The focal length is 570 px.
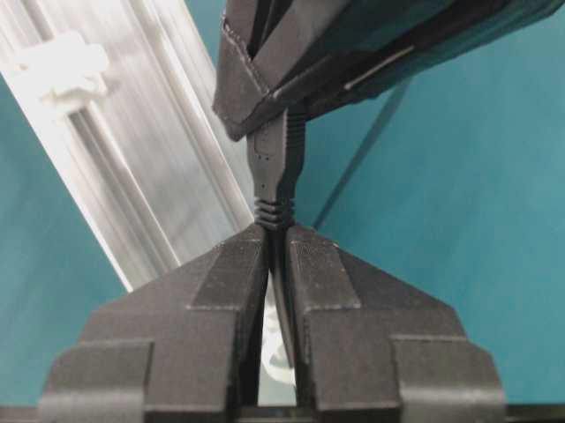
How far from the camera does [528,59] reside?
0.913 ft

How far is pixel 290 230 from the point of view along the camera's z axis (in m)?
0.147

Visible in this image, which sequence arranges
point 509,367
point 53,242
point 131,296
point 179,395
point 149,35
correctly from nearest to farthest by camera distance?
point 179,395 → point 131,296 → point 149,35 → point 53,242 → point 509,367

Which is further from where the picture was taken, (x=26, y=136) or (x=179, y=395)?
(x=26, y=136)

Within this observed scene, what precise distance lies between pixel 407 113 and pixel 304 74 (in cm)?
16.7

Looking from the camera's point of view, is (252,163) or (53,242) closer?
(252,163)

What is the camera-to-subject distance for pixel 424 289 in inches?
10.96

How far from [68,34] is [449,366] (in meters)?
0.151

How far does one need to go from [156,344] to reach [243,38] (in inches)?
2.43

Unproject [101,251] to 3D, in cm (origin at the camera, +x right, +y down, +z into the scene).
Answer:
(-6.6, 1.2, 21.4)

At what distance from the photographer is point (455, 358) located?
79 mm

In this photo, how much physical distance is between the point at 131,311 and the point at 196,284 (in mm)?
16

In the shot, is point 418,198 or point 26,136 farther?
point 418,198

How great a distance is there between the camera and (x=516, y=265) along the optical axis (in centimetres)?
29.8

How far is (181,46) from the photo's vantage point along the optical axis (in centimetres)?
18.8

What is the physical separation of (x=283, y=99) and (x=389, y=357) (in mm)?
55

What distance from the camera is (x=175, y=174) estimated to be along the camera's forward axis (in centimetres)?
19.6

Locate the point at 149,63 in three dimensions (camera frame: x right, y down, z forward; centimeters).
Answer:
(-4.2, -5.1, 18.6)

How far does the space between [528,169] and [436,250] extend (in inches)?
2.59

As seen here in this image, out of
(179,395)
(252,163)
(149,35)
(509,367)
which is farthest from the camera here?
(509,367)

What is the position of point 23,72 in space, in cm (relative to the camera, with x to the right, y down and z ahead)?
(-7.5, -4.4, 16.9)

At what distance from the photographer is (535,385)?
0.319 meters

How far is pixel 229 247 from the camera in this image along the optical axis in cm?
12.9
